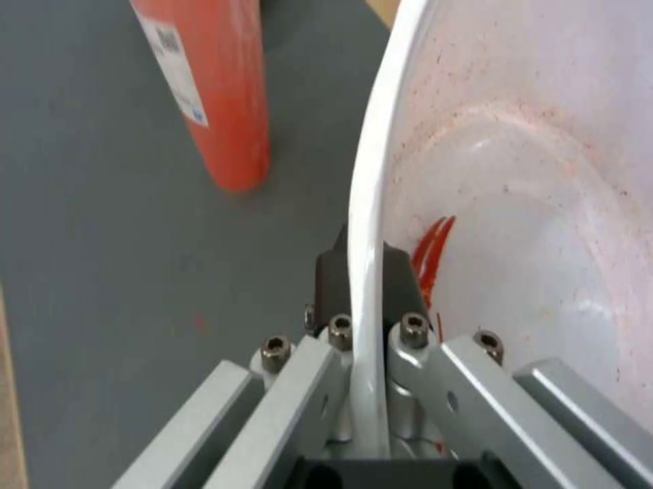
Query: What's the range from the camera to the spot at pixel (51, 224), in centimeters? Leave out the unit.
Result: 27.9
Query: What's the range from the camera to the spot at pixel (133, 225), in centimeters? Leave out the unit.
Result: 27.9
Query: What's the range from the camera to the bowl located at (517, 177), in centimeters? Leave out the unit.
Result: 17.2
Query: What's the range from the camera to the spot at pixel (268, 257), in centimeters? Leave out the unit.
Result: 27.0
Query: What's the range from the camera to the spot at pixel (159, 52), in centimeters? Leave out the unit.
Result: 19.3
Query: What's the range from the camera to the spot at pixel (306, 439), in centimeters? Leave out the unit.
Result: 7.1
